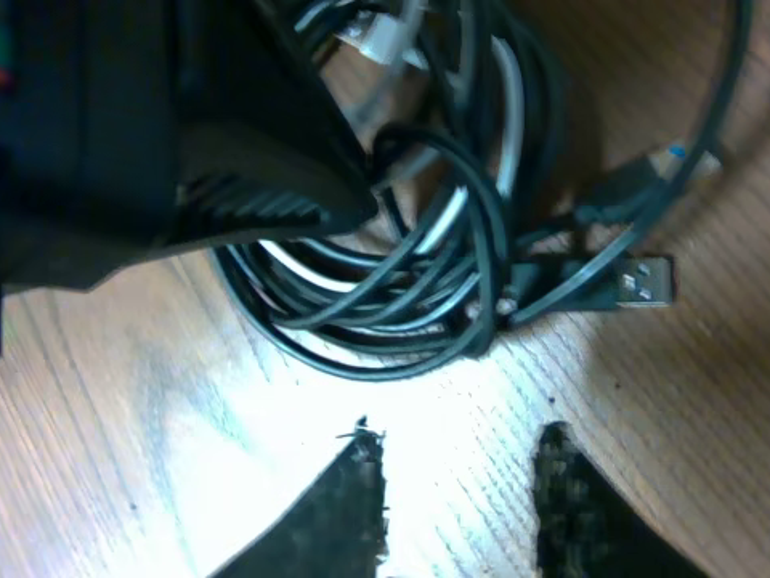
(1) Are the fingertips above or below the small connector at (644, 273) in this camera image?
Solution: below
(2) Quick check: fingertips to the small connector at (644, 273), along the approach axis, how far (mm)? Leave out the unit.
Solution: 53
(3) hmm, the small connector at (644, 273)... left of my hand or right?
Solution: right
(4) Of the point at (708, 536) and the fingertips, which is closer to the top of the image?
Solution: the fingertips
